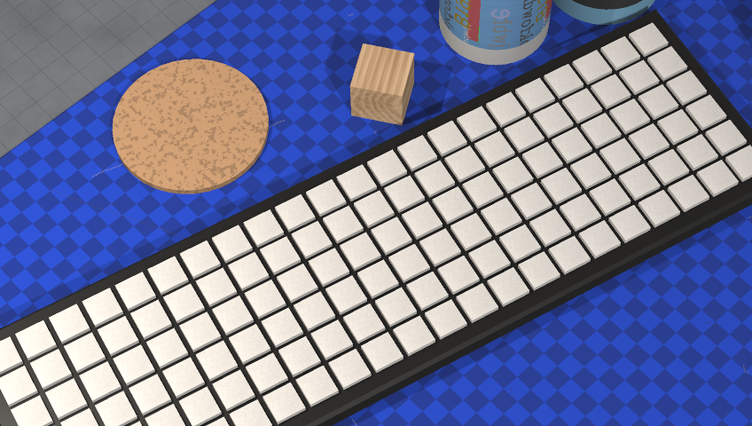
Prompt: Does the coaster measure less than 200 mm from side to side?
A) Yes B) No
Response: A

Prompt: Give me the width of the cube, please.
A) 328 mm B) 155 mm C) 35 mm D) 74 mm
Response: C

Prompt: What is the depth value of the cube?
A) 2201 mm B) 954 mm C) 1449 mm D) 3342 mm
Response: B

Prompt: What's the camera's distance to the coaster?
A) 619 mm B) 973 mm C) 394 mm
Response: B

